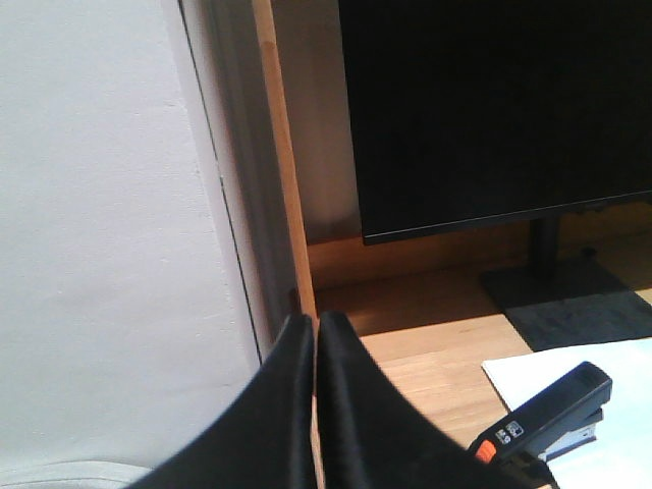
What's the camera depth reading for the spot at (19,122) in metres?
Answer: 0.397
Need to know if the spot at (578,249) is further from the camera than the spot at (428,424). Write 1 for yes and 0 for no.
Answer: 1
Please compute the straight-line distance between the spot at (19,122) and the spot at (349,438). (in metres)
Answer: 0.418
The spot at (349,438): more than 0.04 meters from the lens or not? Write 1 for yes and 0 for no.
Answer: 1
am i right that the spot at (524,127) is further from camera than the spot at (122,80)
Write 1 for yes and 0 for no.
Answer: 1
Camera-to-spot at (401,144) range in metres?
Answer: 0.539
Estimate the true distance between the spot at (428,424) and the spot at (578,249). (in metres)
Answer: 0.783
